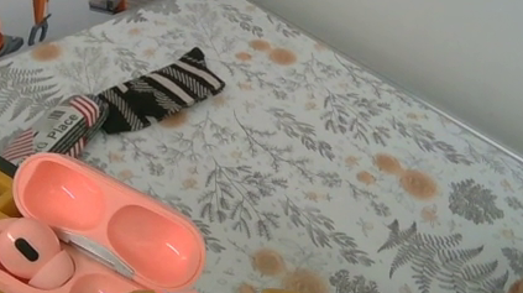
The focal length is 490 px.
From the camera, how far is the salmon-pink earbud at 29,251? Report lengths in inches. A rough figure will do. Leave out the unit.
5
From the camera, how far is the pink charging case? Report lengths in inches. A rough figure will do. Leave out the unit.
6
